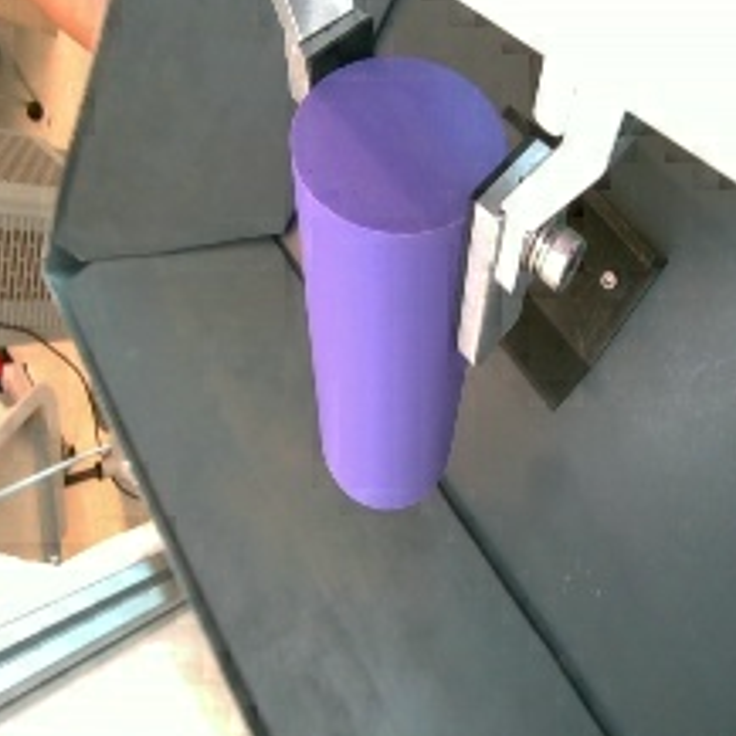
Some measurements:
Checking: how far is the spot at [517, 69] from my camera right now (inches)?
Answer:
Approximately 16.0 inches.
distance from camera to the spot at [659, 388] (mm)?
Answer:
Approximately 367 millimetres.
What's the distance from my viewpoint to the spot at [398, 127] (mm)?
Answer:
Approximately 118 millimetres.
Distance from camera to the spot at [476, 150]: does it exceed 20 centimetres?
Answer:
No.
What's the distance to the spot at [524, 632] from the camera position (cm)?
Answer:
Approximately 42.5 centimetres.
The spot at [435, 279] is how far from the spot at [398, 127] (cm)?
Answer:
Approximately 2.8 centimetres.
